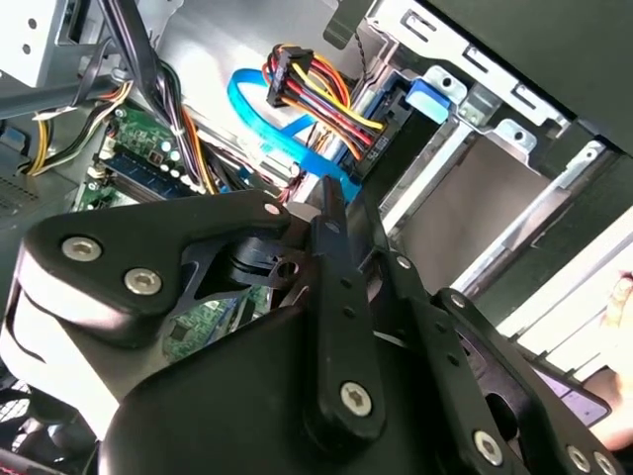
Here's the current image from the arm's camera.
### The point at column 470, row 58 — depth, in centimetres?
13.2 cm.

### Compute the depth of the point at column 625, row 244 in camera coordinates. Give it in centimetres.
33.8 cm.

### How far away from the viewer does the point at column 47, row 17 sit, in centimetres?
14.3 cm.

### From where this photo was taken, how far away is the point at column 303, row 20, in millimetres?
281 mm.

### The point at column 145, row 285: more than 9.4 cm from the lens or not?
No.

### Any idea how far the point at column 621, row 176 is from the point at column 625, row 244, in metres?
0.256 m.

